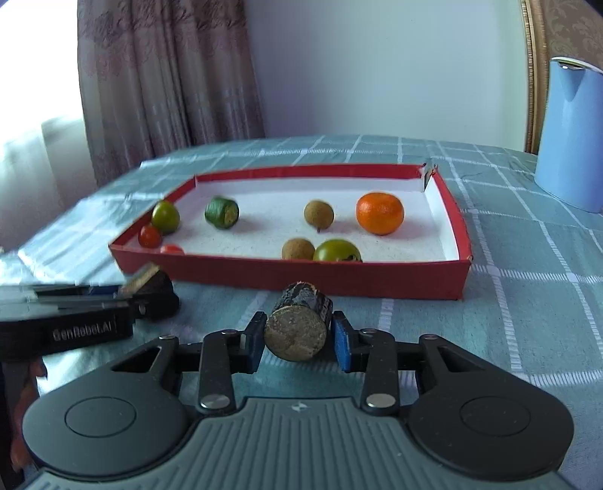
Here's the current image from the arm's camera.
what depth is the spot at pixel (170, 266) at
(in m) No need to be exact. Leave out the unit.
0.22

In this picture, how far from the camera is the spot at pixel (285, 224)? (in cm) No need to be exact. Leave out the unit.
29

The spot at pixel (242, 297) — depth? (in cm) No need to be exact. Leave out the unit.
21

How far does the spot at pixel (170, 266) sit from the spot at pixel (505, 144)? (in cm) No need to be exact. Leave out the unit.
110

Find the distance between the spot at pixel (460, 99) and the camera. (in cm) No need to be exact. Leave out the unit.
80

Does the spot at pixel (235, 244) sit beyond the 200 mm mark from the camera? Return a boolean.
true

